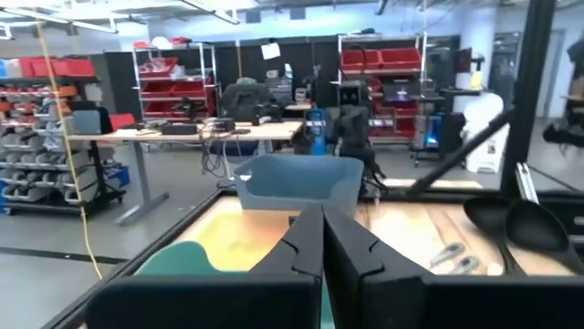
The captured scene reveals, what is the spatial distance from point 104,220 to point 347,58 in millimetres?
3262

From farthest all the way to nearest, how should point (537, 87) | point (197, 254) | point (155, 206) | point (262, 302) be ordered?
point (155, 206)
point (537, 87)
point (197, 254)
point (262, 302)

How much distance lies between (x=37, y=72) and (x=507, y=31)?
4.786 meters

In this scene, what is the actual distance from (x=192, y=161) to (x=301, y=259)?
14.770 ft

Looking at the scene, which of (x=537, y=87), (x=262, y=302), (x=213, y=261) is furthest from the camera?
(x=537, y=87)

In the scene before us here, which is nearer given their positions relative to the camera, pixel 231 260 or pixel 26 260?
pixel 231 260

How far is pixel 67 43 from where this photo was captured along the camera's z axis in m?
4.383

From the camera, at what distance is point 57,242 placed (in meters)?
2.203

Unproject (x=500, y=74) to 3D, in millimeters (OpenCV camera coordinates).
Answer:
(2468, -1108, 3497)

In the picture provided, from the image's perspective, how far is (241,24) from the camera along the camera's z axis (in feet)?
14.363

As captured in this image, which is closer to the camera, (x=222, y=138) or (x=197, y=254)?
(x=197, y=254)

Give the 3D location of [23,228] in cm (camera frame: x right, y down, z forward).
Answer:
(-226.1, 50.7, 243.4)

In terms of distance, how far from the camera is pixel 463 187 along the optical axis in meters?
0.780

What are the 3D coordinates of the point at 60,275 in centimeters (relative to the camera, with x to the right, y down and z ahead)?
(-146.7, 67.9, 183.1)

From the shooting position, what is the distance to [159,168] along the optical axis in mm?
4002

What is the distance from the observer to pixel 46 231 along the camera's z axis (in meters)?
2.377

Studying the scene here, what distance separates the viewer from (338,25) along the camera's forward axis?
4150 mm

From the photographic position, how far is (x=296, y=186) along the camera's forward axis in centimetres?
73.5

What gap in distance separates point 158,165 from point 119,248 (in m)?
2.216

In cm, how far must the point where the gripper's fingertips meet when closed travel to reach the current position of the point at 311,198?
61.8

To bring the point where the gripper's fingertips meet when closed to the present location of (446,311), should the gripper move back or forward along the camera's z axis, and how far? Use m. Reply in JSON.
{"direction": "back", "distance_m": 0.074}

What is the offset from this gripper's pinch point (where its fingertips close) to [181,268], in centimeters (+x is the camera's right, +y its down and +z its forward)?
(-14.4, 10.0, 23.7)

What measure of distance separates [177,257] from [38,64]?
113.12 inches

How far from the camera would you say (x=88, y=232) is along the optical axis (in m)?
2.351

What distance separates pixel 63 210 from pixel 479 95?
434.7cm

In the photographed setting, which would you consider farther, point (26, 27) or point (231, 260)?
point (26, 27)

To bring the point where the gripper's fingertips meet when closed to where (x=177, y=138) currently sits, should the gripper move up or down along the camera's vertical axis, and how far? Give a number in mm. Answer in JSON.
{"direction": "up", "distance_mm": 230}
